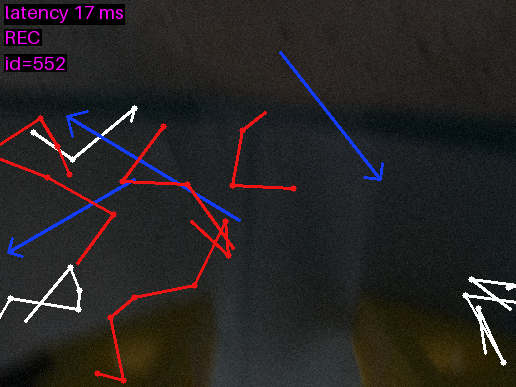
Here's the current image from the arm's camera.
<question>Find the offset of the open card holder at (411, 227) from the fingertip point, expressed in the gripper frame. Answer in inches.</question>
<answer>right: 1.0 inches / up: 1.0 inches / forward: 0.0 inches</answer>
